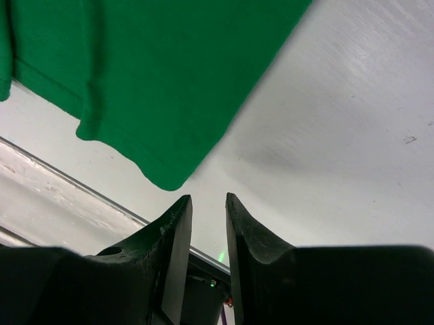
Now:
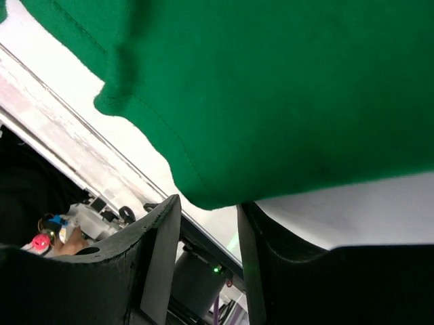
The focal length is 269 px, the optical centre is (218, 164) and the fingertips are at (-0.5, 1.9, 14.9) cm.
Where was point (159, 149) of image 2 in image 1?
[127, 155]
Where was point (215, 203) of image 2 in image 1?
[179, 178]
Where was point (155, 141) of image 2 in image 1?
[123, 150]
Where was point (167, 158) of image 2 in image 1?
[134, 160]
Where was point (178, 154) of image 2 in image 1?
[141, 151]
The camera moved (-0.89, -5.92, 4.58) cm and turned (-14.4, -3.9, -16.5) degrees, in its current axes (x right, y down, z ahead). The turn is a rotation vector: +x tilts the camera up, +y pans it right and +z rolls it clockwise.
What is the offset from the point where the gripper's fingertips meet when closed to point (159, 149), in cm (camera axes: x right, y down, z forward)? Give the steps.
In image 1: (127, 155)
Lens distortion: small
Corrected for the turn = (127, 155) rotated by (14.4, 3.9, 16.5) degrees = (159, 63)
Parallax in y = 63 - 149 = -86 px
Pixels from centre = 63 - 164 = -101 px
Depth = (focal length * move down - pixels from centre * move ahead) / parallax = (269 * (-5.92) - (-101) * 4.58) / (-86) = (-1592.48 - (-462.58)) / (-86) = -1129.9 / (-86) = 13.1 cm
Right of the camera = (x - centre x) * depth / focal length = (159 - 218) * 13.1 / 269 = -2.9 cm
Down from the camera = (y - centre y) * depth / focal length = (149 - 164) * 13.1 / 269 = -0.7 cm
From the fingertips = (right, down, depth) - fingertips = (-2.9, -0.7, 13.1) - (-0.5, 1.9, 14.9) = (-2.4, -2.6, -1.8) cm
If I closed now, would that point be between the fingertips? no
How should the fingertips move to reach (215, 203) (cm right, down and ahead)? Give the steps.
In image 1: (179, 178)
Lens distortion: small
Corrected for the turn = (179, 178) rotated by (14.4, 3.9, 16.5) degrees = (204, 101)
Parallax in y = 101 - 203 = -102 px
Pixels from centre = 101 - 164 = -63 px
Depth = (focal length * move down - pixels from centre * move ahead) / parallax = (269 * (-5.92) - (-63) * 4.58) / (-102) = (-1592.48 - (-288.54)) / (-102) = -1303.94 / (-102) = 12.8 cm
Right of the camera = (x - centre x) * depth / focal length = (215 - 218) * 12.8 / 269 = -0.1 cm
Down from the camera = (y - centre y) * depth / focal length = (203 - 164) * 12.8 / 269 = 1.9 cm
From the fingertips = (right, down, depth) - fingertips = (-0.1, 1.9, 12.8) - (-0.5, 1.9, 14.9) = (0.4, 0.0, -2.1) cm
If I closed now, would that point be between the fingertips? maybe
